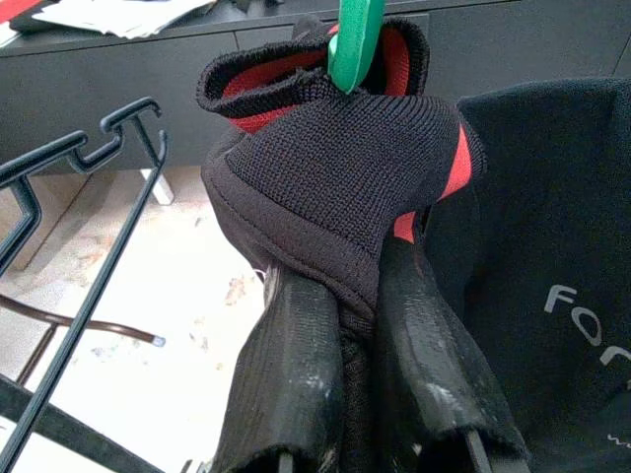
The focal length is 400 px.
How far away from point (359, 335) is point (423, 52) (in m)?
0.057

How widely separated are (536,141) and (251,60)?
5.82 inches

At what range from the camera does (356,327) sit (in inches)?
2.70

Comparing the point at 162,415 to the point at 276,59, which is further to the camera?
the point at 162,415

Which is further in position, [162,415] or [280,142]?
[162,415]

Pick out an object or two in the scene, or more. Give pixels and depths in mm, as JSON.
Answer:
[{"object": "green hook", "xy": [353, 39], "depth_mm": 66}]

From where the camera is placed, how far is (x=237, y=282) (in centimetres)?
102.7

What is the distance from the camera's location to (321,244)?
7.0cm

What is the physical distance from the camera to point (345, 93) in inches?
2.88

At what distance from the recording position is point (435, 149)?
0.079 meters

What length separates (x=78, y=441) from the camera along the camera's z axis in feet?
1.092

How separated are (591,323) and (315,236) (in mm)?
202

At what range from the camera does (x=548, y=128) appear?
0.558ft

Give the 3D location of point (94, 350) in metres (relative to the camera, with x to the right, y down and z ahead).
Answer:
(-0.532, 0.271, 0.938)

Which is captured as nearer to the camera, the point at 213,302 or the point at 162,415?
the point at 162,415

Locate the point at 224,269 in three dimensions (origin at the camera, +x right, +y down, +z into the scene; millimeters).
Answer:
(-252, 89, 1059)

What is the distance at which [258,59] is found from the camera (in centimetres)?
7.5

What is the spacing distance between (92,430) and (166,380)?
0.545 metres
